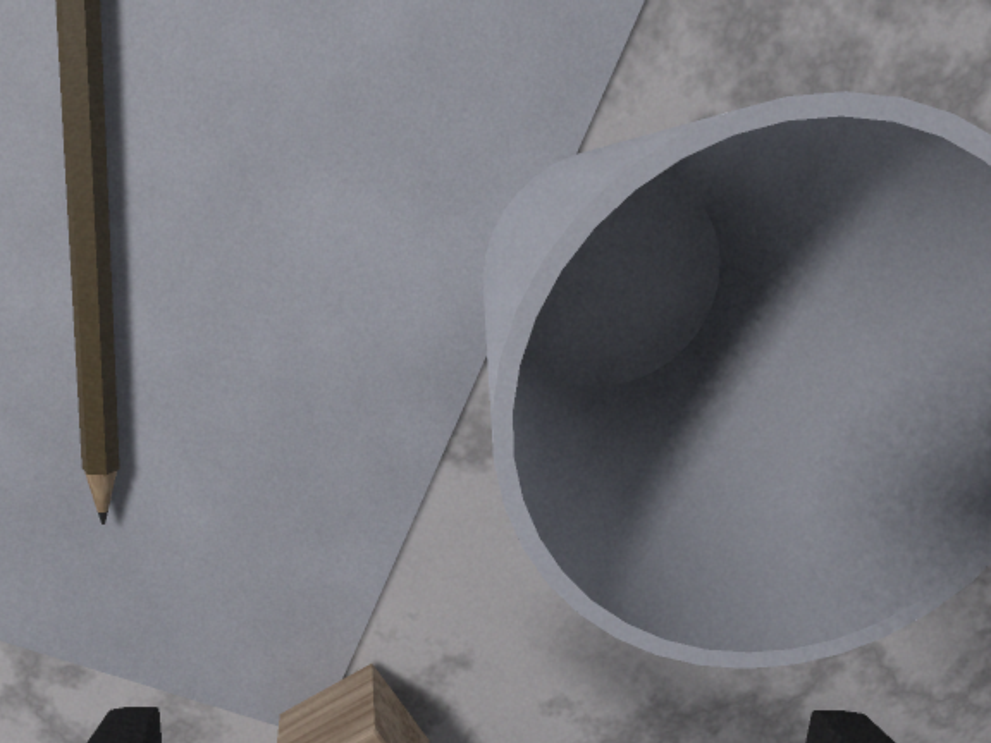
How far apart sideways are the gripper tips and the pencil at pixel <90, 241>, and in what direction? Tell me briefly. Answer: My estimate is 8.1 cm left.
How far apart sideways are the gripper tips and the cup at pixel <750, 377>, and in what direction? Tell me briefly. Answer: My estimate is 6.9 cm right.
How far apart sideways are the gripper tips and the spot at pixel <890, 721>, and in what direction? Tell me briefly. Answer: My estimate is 14.2 cm right.
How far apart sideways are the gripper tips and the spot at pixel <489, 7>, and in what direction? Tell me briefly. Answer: My estimate is 1.1 cm right.
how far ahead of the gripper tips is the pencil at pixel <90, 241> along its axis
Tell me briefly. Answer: Around 11.8 cm to go.
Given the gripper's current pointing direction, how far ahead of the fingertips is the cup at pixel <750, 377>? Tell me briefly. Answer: Something like 9.6 cm.
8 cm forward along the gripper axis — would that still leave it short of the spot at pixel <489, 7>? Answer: Yes
